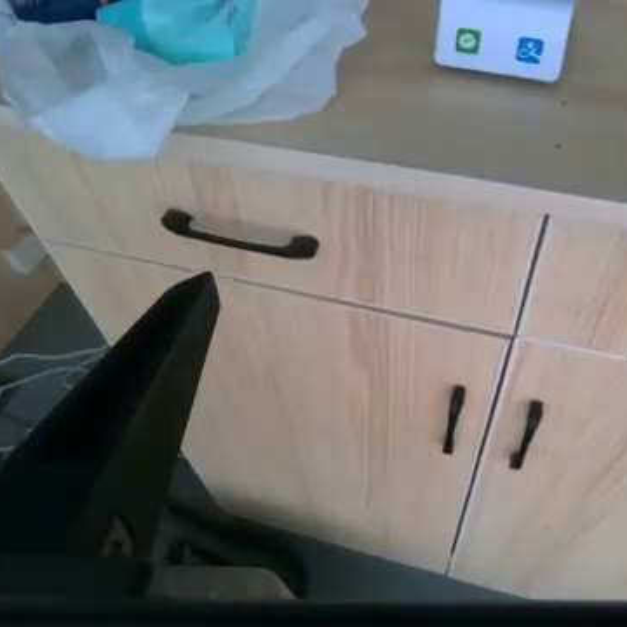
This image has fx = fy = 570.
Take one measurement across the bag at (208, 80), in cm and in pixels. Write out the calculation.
Real size ≈ 18.4 cm
Opposite edges: (0, 80), (335, 80)
Size in pixels = 335 - 0 = 335 px
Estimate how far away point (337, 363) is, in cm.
55.4
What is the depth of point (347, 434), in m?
0.694
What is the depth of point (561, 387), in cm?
49.8
